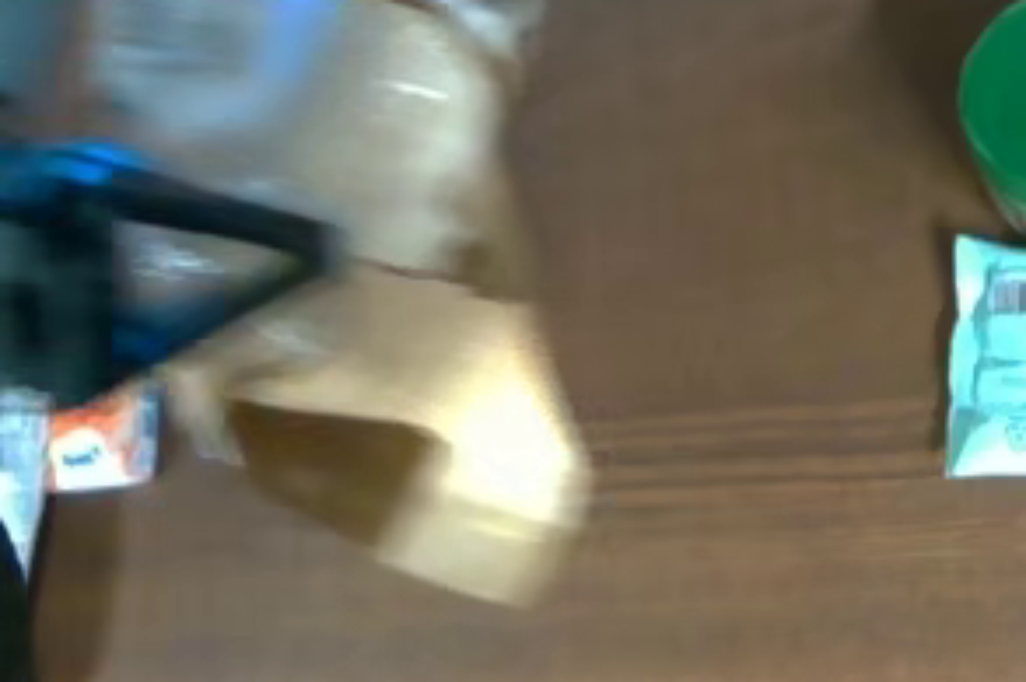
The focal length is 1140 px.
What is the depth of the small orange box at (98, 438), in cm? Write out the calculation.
Real size ≈ 5.6 cm
Edges: (50, 438), (159, 438)
Size in the image = 159 - 50 = 109 px
Distance = focal length * real size / size in the image = 1140 * 5.6 / 109 = 58.6 cm
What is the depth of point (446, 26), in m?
0.318
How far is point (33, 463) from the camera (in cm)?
55.9
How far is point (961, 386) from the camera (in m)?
0.394
